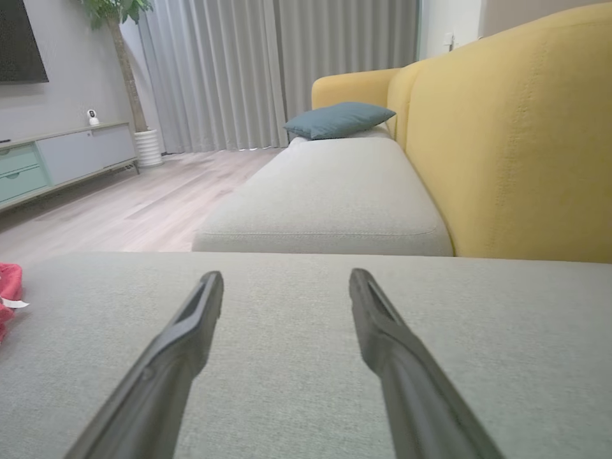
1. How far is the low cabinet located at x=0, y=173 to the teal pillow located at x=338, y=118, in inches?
Roughly 81.9 in.
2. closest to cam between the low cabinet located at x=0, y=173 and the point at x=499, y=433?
the point at x=499, y=433
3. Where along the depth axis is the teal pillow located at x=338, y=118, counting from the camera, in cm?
Somewhere near 169.9 cm.
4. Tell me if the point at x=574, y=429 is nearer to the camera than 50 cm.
Yes.
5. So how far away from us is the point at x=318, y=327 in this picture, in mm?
Around 304 mm.
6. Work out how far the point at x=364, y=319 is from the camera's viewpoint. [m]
Maybe 0.090 m.
